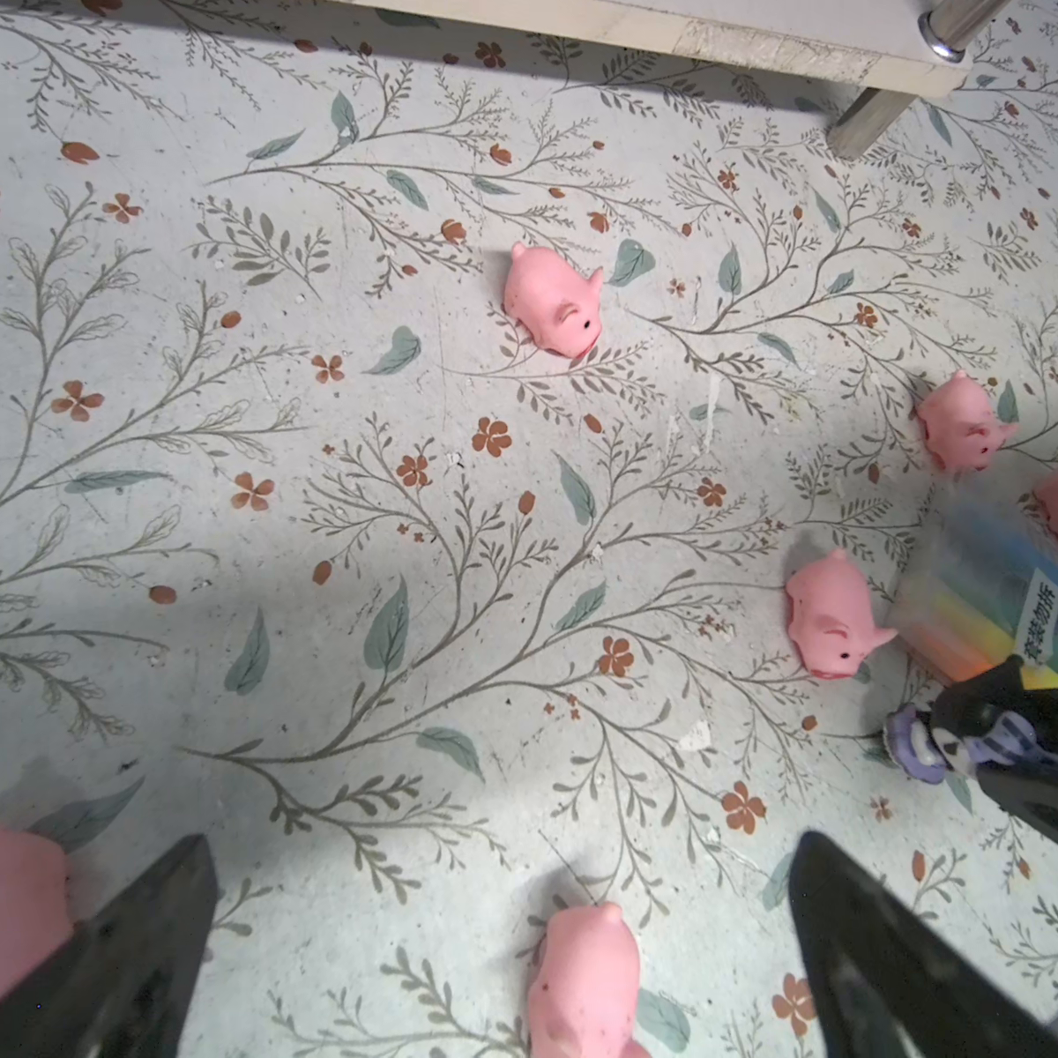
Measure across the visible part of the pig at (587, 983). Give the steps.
Real span ~ 3.3 cm
Opposite edges: (530, 988), (639, 979)
Span in pixels = sqrt((639 - 530)**2 + (988 - 979)**2) = 109 px
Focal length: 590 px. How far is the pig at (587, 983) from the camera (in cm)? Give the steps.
Distance from the camera = focal length * real span / span in pixels = 590 * 3.3 / 109 = 17.9 cm
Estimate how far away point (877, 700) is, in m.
0.266
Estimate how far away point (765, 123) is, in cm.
35.8
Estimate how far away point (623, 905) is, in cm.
20.8
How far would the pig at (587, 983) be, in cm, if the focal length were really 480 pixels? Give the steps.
Distance from the camera = focal length * real span / span in pixels = 480 * 3.3 / 109 = 14.5 cm
